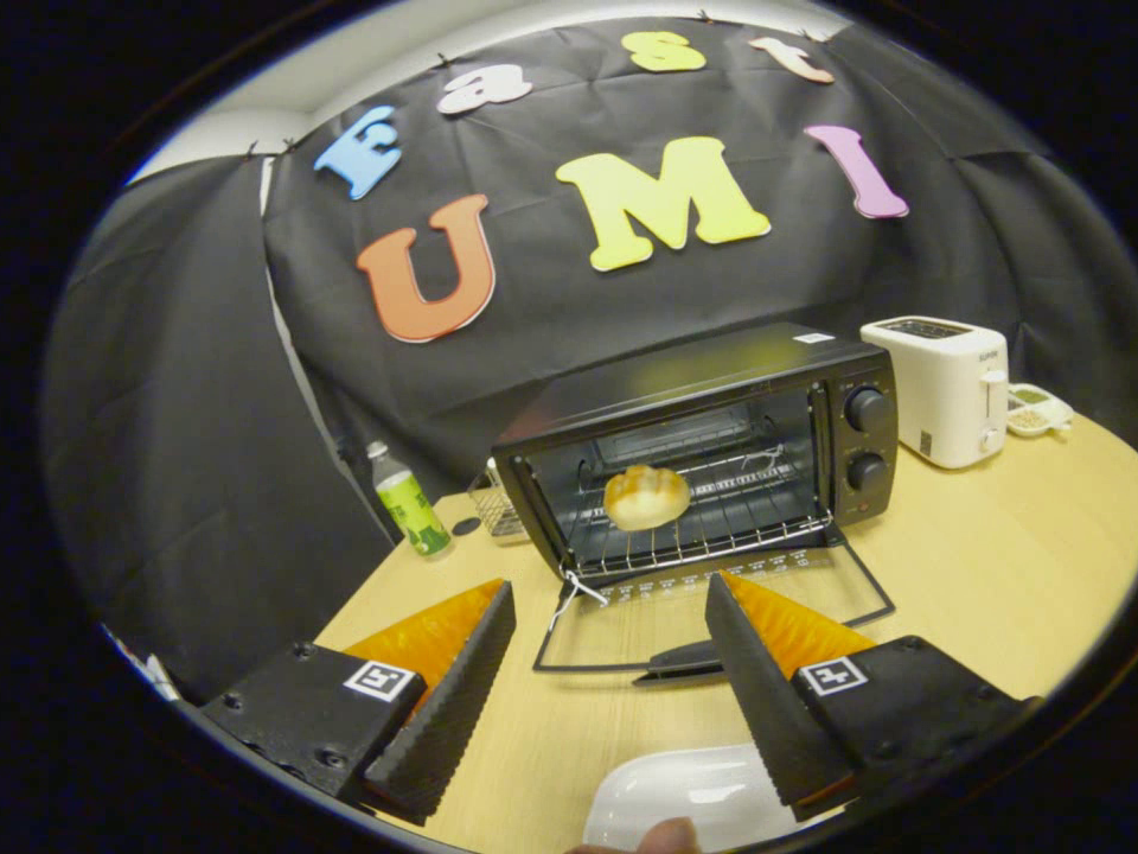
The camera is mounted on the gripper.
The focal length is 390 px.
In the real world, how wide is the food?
The span of the food from edge to edge is 7.3cm.

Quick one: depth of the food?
As far as I can tell, the food is 31.4cm from the camera.

